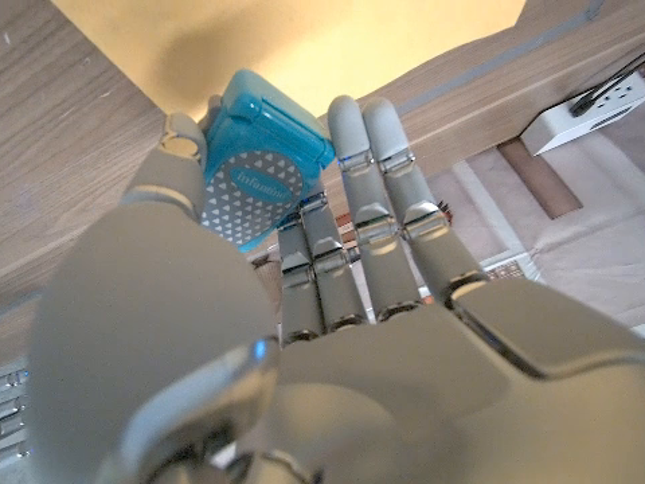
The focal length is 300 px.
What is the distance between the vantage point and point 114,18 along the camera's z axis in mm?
161

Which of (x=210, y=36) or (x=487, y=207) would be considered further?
(x=487, y=207)

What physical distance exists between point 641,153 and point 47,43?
2.660ft

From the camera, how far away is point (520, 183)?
0.597 metres

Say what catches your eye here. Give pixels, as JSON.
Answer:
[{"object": "blue flip phone", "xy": [258, 159]}]

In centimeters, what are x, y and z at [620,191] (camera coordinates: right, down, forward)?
(49.3, -7.6, 56.2)

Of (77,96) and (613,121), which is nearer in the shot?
(77,96)

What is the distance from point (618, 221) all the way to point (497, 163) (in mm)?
196

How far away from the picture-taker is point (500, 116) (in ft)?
1.660

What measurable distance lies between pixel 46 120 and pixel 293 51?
0.183 m

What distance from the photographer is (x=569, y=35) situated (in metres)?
0.376

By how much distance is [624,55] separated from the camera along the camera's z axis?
477mm

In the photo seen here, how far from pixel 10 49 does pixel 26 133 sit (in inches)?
2.49

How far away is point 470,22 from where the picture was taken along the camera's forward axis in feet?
0.941

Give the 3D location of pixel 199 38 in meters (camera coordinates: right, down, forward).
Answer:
(-0.081, -0.122, 0.192)

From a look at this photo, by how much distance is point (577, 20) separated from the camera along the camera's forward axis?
1.175ft

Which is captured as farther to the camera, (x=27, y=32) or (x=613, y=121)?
(x=613, y=121)

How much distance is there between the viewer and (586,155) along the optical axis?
1.954 ft
